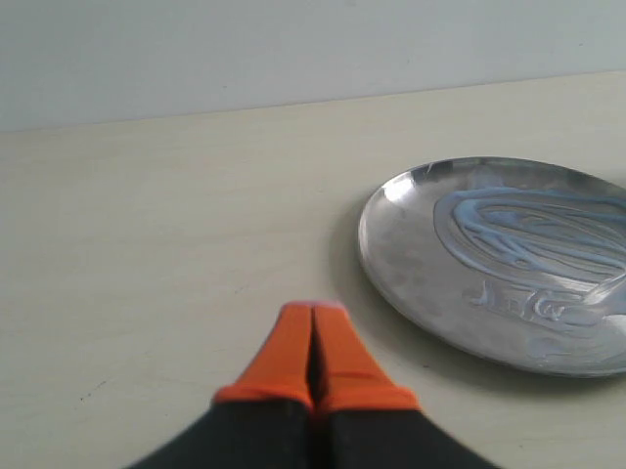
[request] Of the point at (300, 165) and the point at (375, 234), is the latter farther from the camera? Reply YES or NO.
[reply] NO
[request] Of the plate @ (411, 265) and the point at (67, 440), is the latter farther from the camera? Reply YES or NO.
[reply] NO
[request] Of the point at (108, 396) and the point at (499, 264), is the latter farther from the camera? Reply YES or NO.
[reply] YES
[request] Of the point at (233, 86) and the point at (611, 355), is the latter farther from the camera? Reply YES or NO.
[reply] NO
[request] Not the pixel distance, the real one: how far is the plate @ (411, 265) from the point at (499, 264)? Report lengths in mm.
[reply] 68
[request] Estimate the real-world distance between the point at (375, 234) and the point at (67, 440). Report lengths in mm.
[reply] 258
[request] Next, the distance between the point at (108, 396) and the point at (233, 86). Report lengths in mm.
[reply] 431
